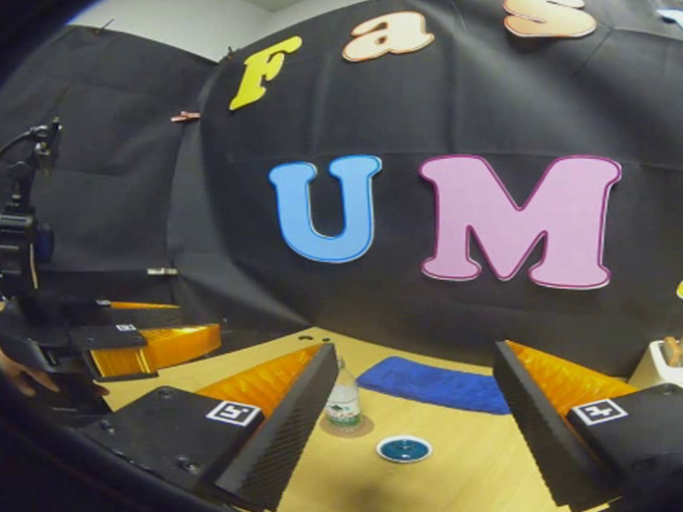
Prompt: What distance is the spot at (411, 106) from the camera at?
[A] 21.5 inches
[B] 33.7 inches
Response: [A] 21.5 inches

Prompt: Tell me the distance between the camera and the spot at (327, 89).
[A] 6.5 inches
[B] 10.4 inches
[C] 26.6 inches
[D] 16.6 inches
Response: [C] 26.6 inches

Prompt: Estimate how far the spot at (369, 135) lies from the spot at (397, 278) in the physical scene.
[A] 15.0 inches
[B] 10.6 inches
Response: [A] 15.0 inches

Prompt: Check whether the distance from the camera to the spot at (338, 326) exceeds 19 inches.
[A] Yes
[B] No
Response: [A] Yes

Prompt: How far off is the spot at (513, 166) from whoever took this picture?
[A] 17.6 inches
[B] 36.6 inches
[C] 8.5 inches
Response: [A] 17.6 inches

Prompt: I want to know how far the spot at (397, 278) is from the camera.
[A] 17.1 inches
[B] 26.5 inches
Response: [B] 26.5 inches

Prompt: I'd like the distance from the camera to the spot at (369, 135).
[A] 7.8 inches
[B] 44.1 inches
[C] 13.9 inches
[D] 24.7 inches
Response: [D] 24.7 inches

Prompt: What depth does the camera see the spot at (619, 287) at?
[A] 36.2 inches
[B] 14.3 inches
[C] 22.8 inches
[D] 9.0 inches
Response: [B] 14.3 inches

